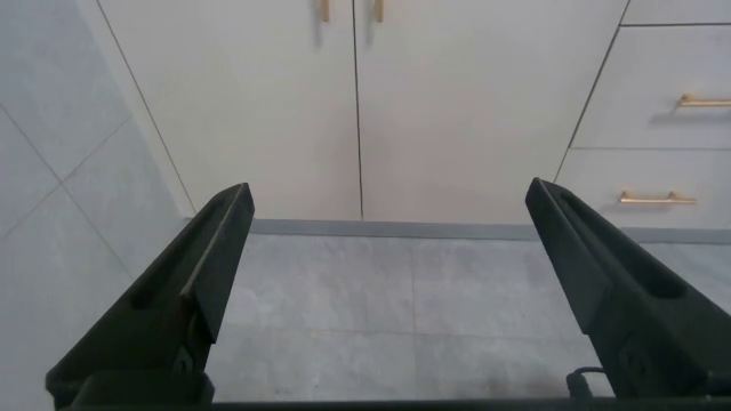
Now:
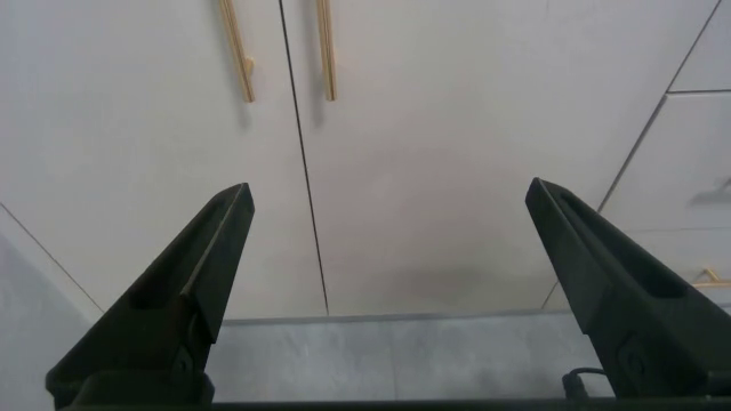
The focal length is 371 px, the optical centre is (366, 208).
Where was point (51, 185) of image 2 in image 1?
[186, 85]
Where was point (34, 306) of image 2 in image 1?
[154, 186]
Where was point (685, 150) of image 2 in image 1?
[637, 75]
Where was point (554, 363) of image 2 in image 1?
[546, 275]
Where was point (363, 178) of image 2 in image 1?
[397, 88]
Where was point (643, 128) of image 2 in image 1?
[600, 54]
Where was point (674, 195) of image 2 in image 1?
[634, 117]
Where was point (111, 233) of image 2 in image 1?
[216, 128]
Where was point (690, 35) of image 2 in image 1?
out of view
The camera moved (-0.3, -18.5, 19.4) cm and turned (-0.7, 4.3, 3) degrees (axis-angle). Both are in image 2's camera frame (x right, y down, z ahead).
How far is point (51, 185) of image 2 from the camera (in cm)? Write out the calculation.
Match in image 1: (186, 85)
Lens distortion: too large to triangulate
Depth ≈ 44.3 cm
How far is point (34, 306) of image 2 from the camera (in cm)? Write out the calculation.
Match in image 1: (154, 186)
Lens distortion: too large to triangulate
Depth ≈ 56.1 cm
